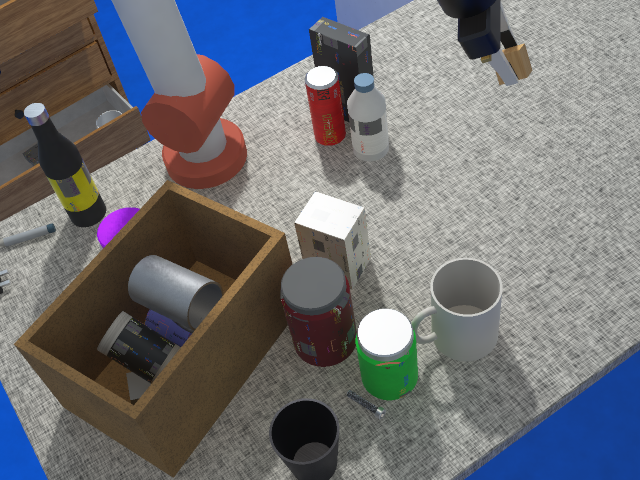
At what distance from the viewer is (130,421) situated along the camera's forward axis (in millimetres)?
972

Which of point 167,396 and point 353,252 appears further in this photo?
point 353,252

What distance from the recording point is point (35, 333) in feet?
3.407

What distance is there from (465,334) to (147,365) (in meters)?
0.405

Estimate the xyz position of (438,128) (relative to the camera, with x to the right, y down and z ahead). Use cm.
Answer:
(19.7, -18.5, 140.4)

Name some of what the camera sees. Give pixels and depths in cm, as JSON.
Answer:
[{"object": "marker", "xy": [28, 235], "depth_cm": 135.0}, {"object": "bolt", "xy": [367, 404], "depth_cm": 109.9}]

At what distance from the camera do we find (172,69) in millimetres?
1224

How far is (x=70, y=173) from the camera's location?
4.166 feet

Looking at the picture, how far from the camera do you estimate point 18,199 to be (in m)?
2.539

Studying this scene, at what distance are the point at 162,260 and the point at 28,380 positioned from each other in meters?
0.294

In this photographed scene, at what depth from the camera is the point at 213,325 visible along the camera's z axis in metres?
1.020

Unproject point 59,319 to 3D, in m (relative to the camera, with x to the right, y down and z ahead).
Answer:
(-0.329, 0.100, 1.067)

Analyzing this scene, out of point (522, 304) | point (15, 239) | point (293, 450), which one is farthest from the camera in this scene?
point (15, 239)

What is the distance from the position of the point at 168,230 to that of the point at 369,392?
0.362 meters

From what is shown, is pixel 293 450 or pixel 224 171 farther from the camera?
pixel 224 171

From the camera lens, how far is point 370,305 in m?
1.206

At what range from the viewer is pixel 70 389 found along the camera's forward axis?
1.037m

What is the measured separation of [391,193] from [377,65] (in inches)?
12.01
